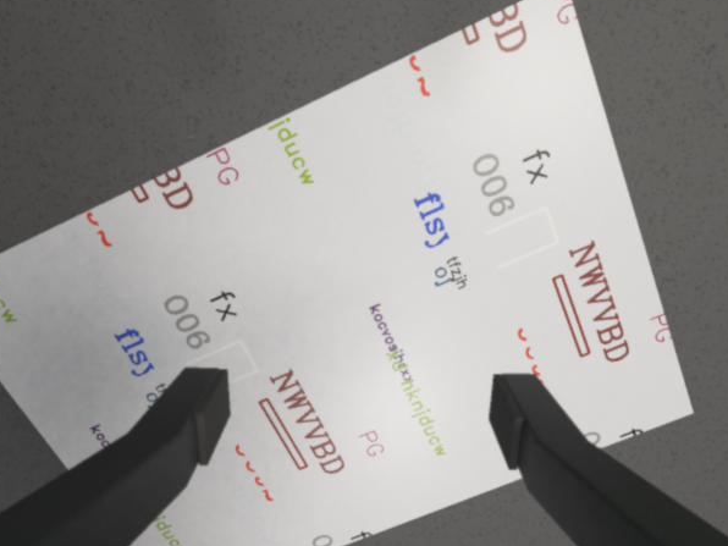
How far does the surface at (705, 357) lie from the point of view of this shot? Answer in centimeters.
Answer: The camera is 24.2 centimeters from the surface at (705, 357).
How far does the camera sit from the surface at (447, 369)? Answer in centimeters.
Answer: Roughly 24.3 centimeters from the viewpoint.
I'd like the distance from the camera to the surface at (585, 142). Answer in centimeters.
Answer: Roughly 21.1 centimeters.
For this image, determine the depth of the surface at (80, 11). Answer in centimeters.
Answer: Depth: 19.6 centimeters.
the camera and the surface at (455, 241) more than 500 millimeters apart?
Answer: nope
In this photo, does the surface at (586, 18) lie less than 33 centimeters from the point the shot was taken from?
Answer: yep
